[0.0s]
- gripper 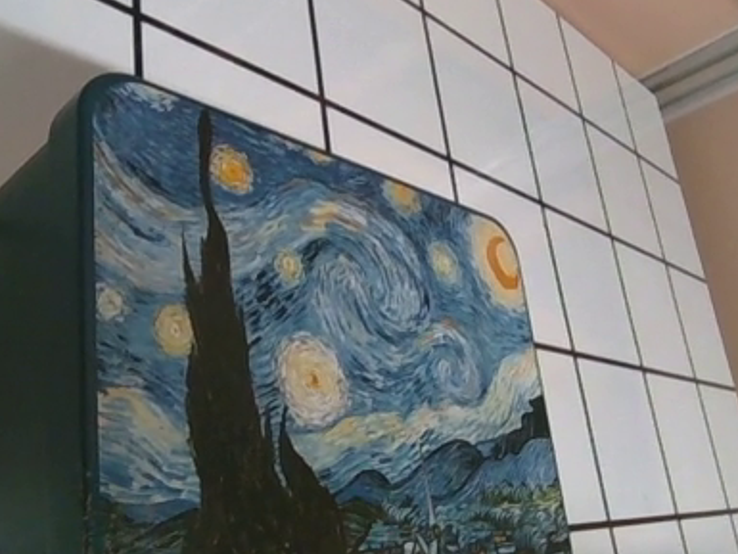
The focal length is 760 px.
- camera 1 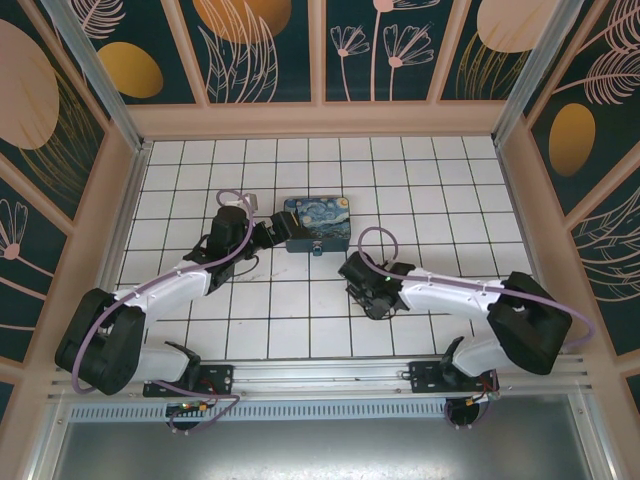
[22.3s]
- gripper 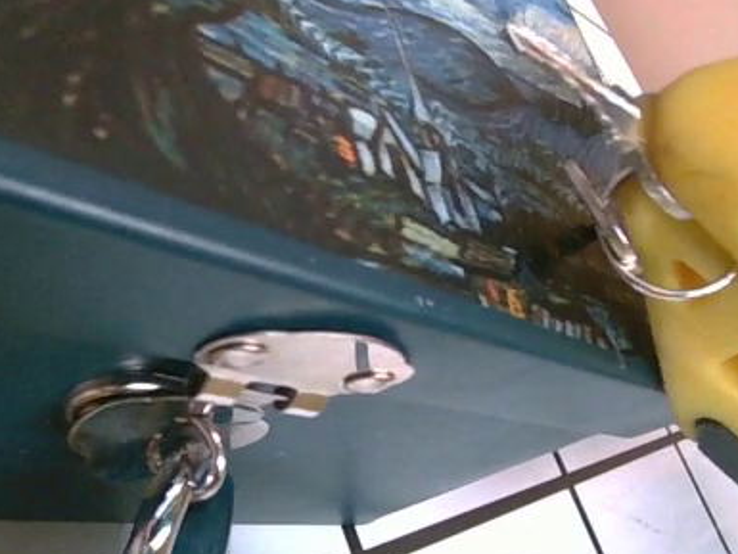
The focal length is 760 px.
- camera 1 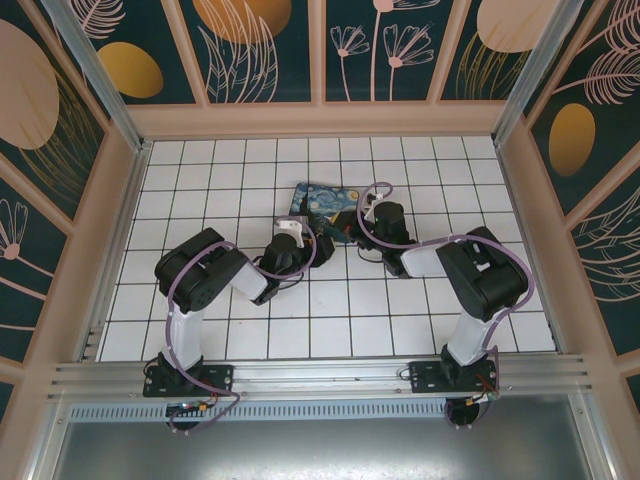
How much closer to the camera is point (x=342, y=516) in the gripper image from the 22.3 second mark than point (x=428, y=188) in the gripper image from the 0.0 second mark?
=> 0.262 m.
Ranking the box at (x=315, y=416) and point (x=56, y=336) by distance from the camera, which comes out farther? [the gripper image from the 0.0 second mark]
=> The box at (x=315, y=416).
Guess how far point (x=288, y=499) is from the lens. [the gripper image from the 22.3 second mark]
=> 0.119 m.
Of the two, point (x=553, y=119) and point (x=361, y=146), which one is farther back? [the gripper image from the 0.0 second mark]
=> Point (x=553, y=119).
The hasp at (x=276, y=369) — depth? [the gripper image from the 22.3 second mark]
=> 0.066 m.
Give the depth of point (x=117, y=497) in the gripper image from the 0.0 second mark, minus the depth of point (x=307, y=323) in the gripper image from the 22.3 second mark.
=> 0.071 m.
